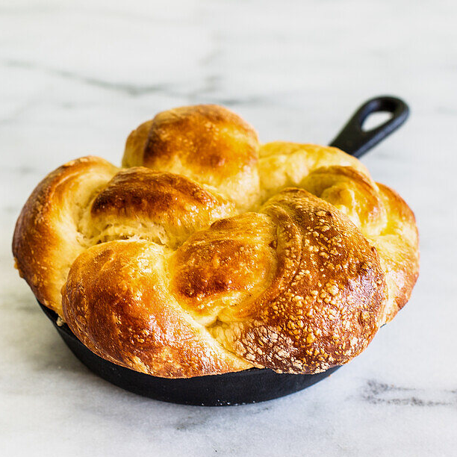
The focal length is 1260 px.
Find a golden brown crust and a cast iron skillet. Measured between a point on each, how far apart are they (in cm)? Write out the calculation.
Golden brown crust: pixel (217, 249), depth ≈ 55.9 cm
Cast iron skillet: pixel (247, 378), depth ≈ 57.2 cm
Gap across the image ≈ 6.0 cm
Depth gap = 57.2 − 55.9 = 1.3 cm
Total distance = √(gap across the image² + depth gap²) = √(6.0² + 1.3²) = 6.1 cm
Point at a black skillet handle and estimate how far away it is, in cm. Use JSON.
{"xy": [373, 136], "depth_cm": 73.2}
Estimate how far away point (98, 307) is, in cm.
55.4
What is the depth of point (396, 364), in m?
0.634
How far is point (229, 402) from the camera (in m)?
0.592
